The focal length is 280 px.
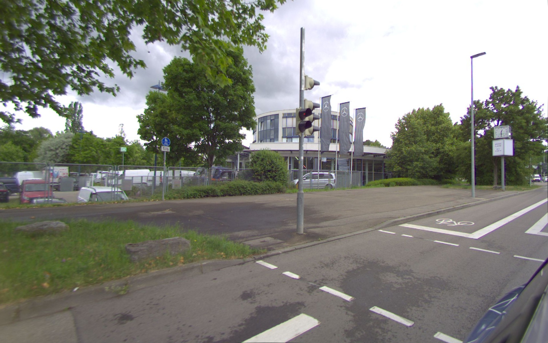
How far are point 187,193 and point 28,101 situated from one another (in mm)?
7982

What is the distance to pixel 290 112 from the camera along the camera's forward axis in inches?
1978

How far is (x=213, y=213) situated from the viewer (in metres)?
9.56

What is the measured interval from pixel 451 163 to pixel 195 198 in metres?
40.6

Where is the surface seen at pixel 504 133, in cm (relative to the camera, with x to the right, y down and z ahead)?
(1980, -281, 2400)

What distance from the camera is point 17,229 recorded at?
5.59 meters

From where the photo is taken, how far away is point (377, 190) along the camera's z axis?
2115cm

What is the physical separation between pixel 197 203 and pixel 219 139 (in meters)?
8.27

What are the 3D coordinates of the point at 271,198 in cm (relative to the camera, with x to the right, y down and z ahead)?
(5, 149, 1463)

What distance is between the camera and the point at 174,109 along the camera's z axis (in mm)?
18506

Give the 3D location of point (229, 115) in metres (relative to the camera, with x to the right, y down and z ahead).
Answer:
(-2.60, -3.20, 18.07)

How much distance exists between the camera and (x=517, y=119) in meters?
28.6

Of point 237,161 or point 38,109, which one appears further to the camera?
point 237,161

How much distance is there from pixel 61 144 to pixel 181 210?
51113 mm

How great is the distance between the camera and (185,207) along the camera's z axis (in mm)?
10452

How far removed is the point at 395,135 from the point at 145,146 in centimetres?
2985

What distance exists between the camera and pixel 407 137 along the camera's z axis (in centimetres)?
3582

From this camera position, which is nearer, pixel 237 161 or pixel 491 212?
pixel 491 212

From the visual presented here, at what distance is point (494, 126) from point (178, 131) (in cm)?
2940

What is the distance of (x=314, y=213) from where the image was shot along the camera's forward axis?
954cm

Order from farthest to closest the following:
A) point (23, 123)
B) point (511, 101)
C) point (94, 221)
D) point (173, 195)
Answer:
point (511, 101)
point (173, 195)
point (23, 123)
point (94, 221)

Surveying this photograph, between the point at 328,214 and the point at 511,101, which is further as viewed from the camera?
the point at 511,101

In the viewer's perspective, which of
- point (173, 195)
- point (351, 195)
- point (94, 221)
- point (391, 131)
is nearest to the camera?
point (94, 221)
